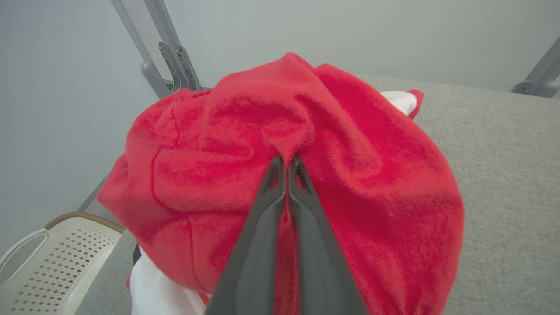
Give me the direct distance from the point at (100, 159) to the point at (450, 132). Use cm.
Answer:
approx. 67.6 centimetres
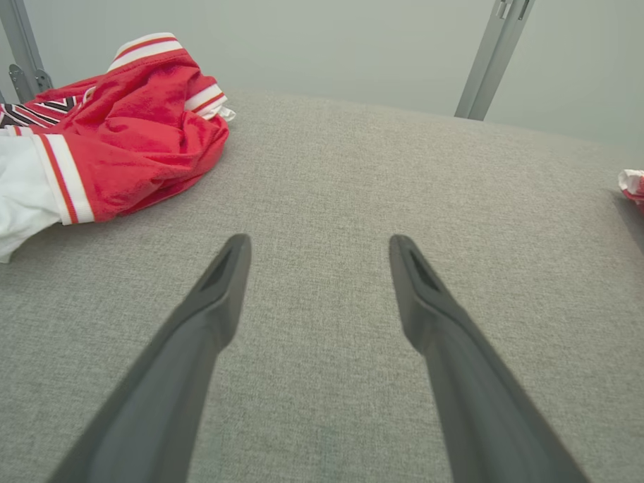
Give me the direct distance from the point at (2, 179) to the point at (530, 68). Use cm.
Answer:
approx. 86.6 centimetres
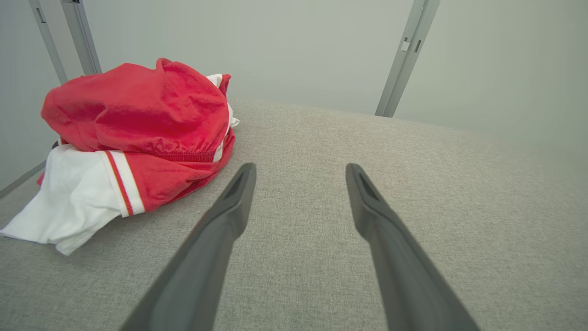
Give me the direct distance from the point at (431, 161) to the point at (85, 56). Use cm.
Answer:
approx. 90.6 centimetres
